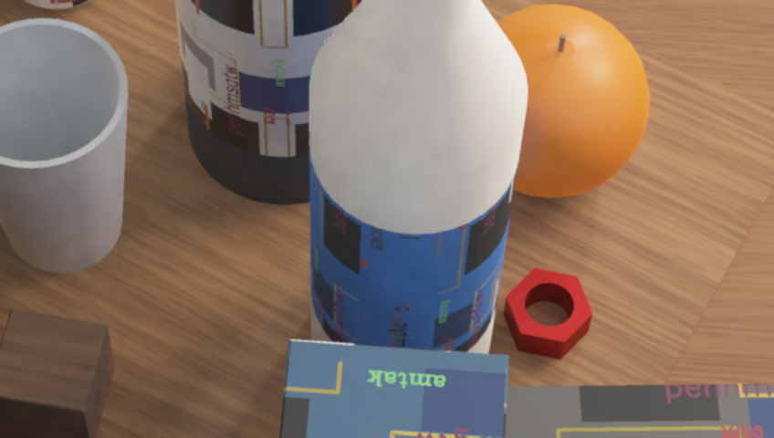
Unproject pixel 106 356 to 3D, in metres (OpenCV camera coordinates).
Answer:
(-0.114, 0.056, 0.849)

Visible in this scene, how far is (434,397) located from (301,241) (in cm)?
26.3

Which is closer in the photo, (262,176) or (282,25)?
(282,25)

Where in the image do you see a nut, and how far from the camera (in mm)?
(557, 294), 886 mm

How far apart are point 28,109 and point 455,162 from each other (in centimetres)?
24.5

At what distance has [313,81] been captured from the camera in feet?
2.363

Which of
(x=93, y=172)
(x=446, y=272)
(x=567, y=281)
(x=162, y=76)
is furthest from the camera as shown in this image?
(x=162, y=76)

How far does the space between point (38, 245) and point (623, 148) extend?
24.9cm

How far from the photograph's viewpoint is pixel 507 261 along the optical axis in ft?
2.966

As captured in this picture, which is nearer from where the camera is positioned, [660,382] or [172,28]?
[660,382]

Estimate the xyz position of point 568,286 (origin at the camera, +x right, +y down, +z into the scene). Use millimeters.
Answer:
(76, 28, 879)

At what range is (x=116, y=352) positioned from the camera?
0.876 metres

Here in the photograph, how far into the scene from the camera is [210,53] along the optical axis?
0.833 meters

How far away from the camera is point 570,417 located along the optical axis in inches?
31.23

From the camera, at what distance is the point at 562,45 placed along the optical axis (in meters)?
0.862

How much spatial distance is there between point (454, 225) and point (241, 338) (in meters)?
0.175

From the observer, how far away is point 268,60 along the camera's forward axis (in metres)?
0.820

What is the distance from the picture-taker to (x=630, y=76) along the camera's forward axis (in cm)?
87.5
